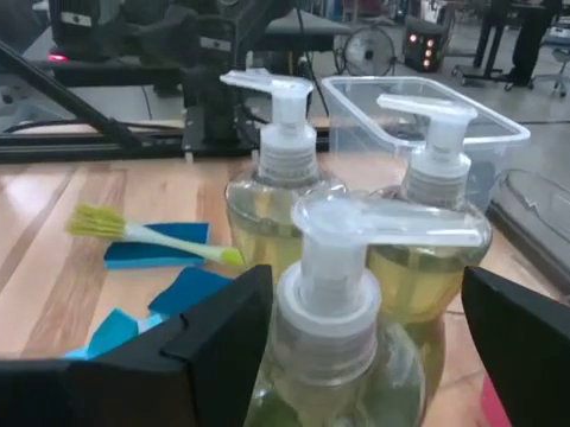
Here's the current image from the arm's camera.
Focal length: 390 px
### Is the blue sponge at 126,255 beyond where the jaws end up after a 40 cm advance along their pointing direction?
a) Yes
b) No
b) No

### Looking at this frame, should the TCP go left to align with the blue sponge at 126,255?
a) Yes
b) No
a) Yes

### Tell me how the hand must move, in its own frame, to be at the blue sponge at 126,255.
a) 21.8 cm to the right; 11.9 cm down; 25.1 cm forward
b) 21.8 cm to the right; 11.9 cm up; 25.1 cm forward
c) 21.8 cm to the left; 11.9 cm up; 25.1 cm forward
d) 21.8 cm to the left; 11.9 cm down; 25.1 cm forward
d) 21.8 cm to the left; 11.9 cm down; 25.1 cm forward

